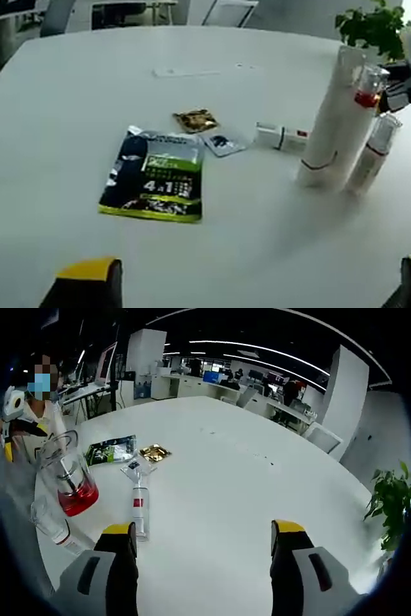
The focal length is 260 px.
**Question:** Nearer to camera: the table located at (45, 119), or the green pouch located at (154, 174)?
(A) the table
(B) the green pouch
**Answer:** B

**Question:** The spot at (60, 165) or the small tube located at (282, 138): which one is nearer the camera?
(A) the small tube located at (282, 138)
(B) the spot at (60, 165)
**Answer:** B

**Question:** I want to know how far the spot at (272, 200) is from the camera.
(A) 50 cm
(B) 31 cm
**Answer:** B

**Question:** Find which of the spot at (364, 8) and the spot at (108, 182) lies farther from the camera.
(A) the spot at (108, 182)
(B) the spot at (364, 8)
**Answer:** B

